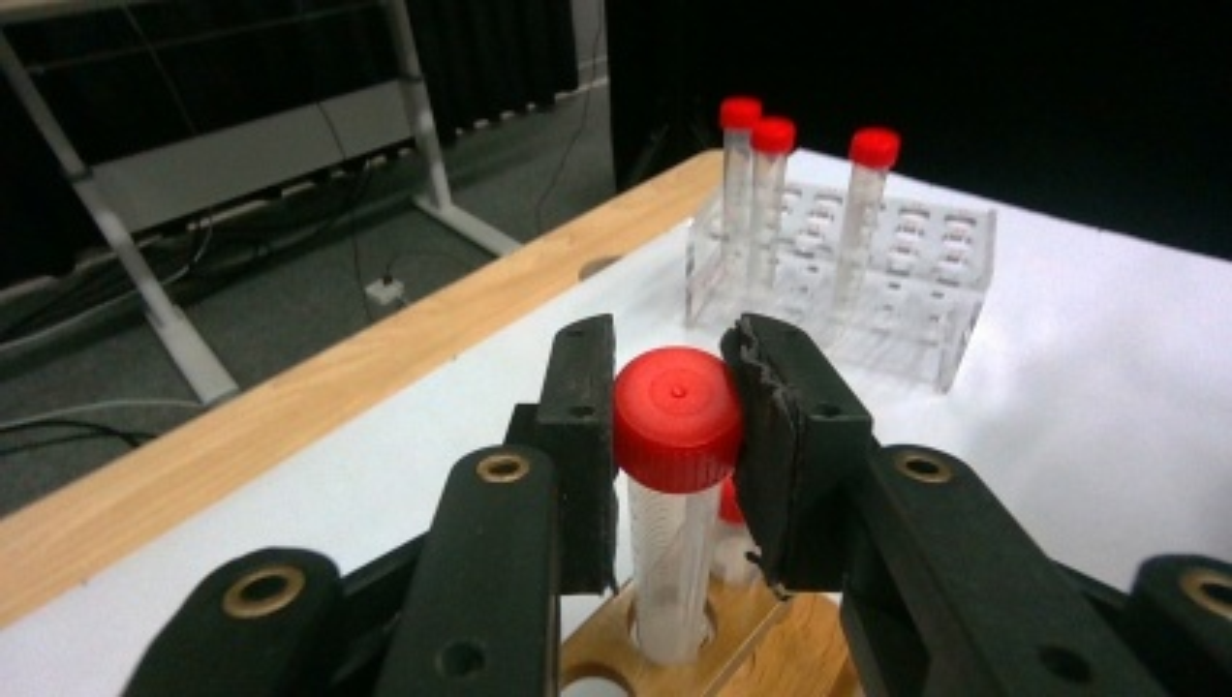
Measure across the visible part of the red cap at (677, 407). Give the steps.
Actual size ≈ 2.2 cm
Edge pixels: (677, 347), (677, 492)
Apparent size = 492 - 347 = 145 px
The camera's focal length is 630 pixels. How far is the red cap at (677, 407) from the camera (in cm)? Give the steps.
Distance from the camera = focal length · actual size / apparent size = 630 · 2.2 / 145 = 9.6 cm
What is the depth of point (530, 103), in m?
2.461
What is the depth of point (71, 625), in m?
0.260
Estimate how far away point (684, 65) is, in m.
1.408
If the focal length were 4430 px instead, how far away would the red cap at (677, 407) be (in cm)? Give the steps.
Distance from the camera = focal length · actual size / apparent size = 4430 · 2.2 / 145 = 67.2 cm
